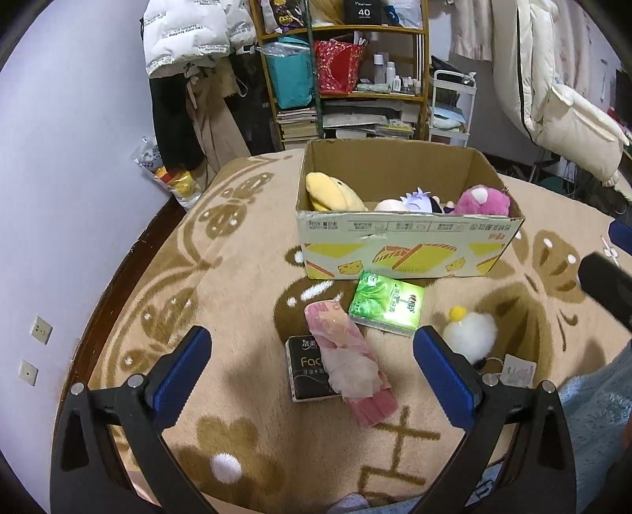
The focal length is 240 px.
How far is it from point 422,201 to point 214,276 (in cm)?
29.5

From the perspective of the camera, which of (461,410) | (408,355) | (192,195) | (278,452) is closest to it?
(461,410)

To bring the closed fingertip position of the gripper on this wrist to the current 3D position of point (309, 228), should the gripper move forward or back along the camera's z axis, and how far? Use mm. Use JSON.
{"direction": "forward", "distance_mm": 91}

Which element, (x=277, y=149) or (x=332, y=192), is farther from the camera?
(x=277, y=149)

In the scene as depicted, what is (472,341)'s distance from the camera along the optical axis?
188mm

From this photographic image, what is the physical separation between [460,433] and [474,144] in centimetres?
154.2

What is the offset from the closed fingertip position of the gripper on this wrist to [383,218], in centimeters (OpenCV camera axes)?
(6.1, -6.9, 7.1)

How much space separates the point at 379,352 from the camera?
23.9 centimetres

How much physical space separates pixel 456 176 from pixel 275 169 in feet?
1.169

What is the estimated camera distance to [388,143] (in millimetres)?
286

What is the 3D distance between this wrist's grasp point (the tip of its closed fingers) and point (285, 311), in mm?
153

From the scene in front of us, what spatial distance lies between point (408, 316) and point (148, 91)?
53.19 inches

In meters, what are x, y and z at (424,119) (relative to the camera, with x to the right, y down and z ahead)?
(0.500, -0.620, 0.878)

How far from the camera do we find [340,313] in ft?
0.816

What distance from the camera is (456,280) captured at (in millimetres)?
276

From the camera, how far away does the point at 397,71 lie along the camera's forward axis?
2.896 feet

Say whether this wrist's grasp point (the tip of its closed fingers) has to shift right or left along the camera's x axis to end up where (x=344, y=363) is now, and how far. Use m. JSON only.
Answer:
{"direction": "right", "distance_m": 0.028}

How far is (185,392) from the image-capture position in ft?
0.247

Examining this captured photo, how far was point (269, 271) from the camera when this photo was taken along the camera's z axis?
314 mm

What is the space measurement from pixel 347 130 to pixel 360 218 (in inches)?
39.35

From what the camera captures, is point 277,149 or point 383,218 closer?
point 383,218

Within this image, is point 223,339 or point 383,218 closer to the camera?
point 383,218

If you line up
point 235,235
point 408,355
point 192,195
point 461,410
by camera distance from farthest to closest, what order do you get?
point 192,195
point 235,235
point 408,355
point 461,410

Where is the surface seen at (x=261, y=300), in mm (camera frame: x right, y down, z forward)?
(-63, 51, 290)

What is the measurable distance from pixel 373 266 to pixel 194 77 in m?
1.002

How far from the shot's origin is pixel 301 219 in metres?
0.213

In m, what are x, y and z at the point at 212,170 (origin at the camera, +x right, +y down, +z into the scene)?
(-0.483, -0.421, 1.051)
